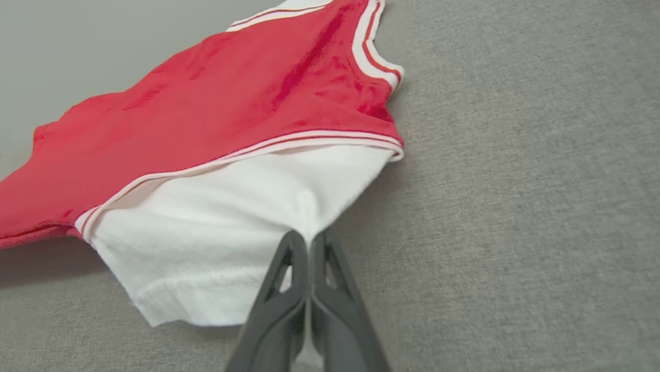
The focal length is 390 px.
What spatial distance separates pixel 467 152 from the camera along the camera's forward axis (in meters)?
0.19

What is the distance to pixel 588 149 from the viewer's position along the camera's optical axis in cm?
16.9

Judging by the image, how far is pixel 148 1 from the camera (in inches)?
27.71

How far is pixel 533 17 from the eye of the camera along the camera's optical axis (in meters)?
0.24

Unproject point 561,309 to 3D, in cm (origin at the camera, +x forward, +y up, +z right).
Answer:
(13.5, -4.2, 7.8)

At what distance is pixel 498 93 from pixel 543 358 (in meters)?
0.13

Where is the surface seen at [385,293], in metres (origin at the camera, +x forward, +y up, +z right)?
(0.160, -0.044, 0.022)

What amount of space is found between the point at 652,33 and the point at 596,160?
8.8cm

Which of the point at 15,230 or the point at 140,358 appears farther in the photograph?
the point at 15,230

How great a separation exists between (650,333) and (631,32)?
15.7 cm

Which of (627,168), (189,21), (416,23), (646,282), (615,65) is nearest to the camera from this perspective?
(646,282)

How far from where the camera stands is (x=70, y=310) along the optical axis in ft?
0.73

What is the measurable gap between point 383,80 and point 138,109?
259 mm

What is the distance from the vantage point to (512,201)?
6.49 inches

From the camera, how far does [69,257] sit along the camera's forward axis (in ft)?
0.83

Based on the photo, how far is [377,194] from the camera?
192mm

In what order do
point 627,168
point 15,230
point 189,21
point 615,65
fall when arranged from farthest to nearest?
point 189,21 → point 15,230 → point 615,65 → point 627,168

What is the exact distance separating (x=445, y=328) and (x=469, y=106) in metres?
0.12

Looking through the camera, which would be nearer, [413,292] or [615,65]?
[413,292]

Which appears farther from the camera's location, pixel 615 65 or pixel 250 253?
pixel 615 65

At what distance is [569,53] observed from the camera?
0.21 m

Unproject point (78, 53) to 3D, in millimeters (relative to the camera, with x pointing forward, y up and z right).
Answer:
(778, 273, -519)

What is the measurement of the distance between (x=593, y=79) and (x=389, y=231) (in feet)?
0.40
